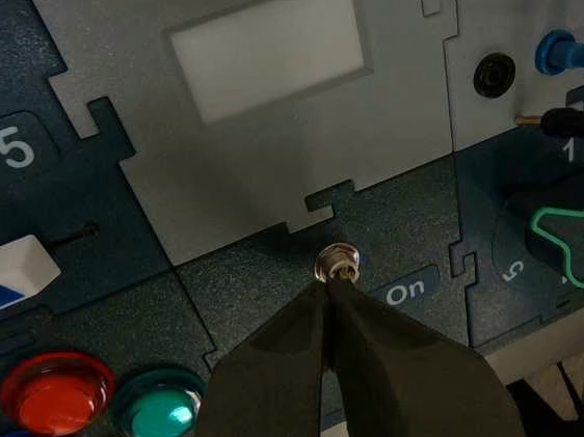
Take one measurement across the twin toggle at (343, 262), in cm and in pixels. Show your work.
True size ≈ 1.5 cm
Endpoints: (315, 262), (359, 263)
Size in pixels = √((359 − 315)² + (263 − 262)²) = 44 px
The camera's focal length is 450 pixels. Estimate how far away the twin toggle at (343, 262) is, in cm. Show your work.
Distance from the camera = focal length × true size ÷ size in pixels = 450 × 1.5 ÷ 44 = 15.3 cm
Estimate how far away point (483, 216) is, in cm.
17.0
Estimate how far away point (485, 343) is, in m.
0.205
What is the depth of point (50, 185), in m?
0.117
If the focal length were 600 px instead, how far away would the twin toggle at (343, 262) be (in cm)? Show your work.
Distance from the camera = focal length × true size ÷ size in pixels = 600 × 1.5 ÷ 44 = 20.5 cm
